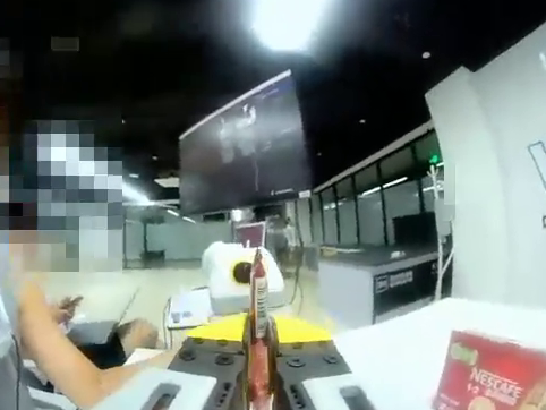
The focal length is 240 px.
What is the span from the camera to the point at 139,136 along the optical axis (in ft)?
9.678

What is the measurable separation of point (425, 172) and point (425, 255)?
158.8 cm

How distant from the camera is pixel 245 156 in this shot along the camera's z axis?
0.685m

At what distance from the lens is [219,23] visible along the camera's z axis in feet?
4.661

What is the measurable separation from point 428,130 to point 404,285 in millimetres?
2308

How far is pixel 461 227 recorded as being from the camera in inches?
73.81

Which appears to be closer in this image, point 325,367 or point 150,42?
point 325,367

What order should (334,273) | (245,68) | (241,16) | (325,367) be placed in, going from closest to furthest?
(325,367) → (241,16) → (245,68) → (334,273)

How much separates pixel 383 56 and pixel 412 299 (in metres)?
2.377

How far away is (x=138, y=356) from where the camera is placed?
1.610 ft

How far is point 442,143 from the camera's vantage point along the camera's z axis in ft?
6.856

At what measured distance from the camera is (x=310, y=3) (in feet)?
3.947

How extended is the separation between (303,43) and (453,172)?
1948 mm

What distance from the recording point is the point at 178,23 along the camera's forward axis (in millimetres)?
1339

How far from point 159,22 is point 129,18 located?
24.8 centimetres

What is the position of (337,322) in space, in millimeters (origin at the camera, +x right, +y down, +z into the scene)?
(748, 1343, 2461)

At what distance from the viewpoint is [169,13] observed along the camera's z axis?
1213 mm

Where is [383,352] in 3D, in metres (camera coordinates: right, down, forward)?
(0.298, 0.389, 0.499)

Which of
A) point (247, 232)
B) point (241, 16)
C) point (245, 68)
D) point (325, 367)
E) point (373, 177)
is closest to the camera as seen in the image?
point (325, 367)

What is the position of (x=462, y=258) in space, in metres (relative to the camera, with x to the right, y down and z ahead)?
(1.942, 0.547, 1.836)

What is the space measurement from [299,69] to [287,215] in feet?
11.947

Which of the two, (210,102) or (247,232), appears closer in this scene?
(247,232)

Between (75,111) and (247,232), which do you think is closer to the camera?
(247,232)
